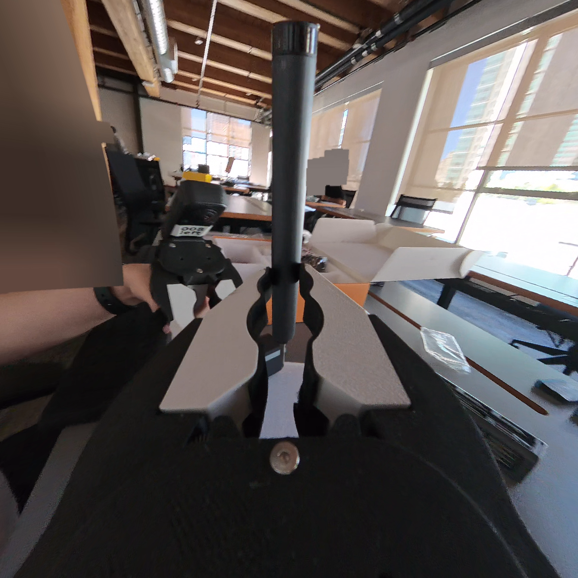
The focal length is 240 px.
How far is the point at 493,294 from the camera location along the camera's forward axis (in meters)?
1.211

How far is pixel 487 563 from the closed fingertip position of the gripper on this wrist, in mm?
132

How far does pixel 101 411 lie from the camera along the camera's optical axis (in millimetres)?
247

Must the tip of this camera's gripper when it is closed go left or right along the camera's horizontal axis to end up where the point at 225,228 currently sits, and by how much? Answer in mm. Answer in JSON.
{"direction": "left", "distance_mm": 381}

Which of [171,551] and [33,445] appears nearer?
[171,551]

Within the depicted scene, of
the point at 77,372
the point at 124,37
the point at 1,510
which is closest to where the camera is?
the point at 1,510

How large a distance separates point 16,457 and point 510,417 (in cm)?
64.6

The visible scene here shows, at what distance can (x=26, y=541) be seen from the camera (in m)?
0.166

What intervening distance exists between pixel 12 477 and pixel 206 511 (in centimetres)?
42.8

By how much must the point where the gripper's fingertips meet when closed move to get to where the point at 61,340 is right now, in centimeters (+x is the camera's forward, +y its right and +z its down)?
(17.1, -30.2, 8.1)

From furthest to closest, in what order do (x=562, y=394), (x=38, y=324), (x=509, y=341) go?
(x=509, y=341)
(x=562, y=394)
(x=38, y=324)

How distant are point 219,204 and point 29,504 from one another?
28.0 centimetres

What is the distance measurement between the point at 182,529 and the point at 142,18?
6.337 m

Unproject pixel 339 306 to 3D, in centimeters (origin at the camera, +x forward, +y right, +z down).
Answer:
(10.0, 2.1, 0.7)

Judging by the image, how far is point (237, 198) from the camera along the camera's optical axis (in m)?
2.147

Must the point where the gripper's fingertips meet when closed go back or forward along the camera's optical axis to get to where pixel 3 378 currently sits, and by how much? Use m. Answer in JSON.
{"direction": "forward", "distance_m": 0.224}

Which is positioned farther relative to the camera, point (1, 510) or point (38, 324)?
point (38, 324)

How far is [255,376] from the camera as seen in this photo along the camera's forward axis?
0.072m

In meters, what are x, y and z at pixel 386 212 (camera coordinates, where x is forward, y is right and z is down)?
(4.323, 1.731, -1.366)

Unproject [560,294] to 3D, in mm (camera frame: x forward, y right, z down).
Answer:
(1030, 1152, 24)

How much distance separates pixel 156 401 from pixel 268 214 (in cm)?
154.6

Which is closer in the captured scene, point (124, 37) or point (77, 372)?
point (77, 372)

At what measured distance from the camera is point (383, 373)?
0.238ft

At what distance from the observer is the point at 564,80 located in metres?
2.467

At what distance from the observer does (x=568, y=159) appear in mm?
2471

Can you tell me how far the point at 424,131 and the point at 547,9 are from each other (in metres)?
1.516

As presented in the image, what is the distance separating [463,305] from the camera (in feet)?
8.620
